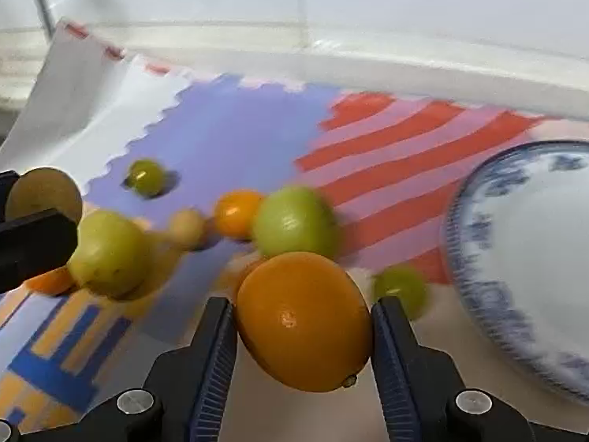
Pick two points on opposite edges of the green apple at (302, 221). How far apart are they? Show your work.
Actual size: about 4.6 cm
Endpoints: (253, 221), (340, 222)
Size in the image = sqrt((340 - 253)^2 + (222 - 221)^2) = 87 px
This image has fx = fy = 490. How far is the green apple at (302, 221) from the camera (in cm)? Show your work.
Distance from the camera = focal length * actual size / size in the image = 490 * 4.6 / 87 = 25.9 cm
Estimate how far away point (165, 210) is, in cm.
32.6
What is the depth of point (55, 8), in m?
0.506
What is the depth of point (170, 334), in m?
0.244
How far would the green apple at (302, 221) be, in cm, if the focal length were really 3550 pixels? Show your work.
Distance from the camera = focal length * actual size / size in the image = 3550 * 4.6 / 87 = 187.7 cm
